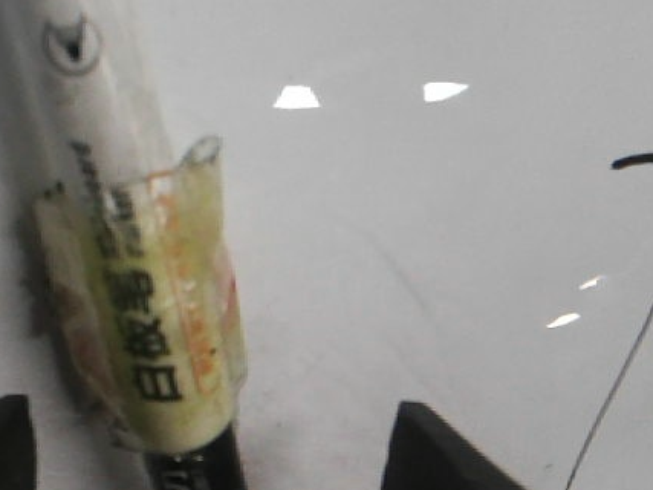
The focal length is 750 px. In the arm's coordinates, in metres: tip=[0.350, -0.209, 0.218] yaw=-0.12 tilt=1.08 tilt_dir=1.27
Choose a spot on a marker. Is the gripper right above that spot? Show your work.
Marker: pixel (129, 215)
Spot straight below the gripper: (214, 452)
Offset right in the picture ≈ -0.024 m
Offset up in the picture ≈ 0.014 m
Picture right, in the arm's axes = (cos(yaw), sin(yaw)) = (cos(-0.12), sin(-0.12)) = (0.993, -0.120)
Picture up, in the arm's axes = (-sin(yaw), cos(yaw)) = (0.120, 0.993)
Move = offset right × picture right + offset up × picture up = -0.024 × (0.993, -0.120) + 0.014 × (0.120, 0.993) = (-0.022, 0.017) m
New position = tip + move = (0.350, -0.209) + (-0.022, 0.017) = (0.328, -0.192) m
Length of the move = √((-0.022)² + 0.017²) = 0.028 m
Lined up (within 0.02 m)? 0.028 ≥ 0.02, so no
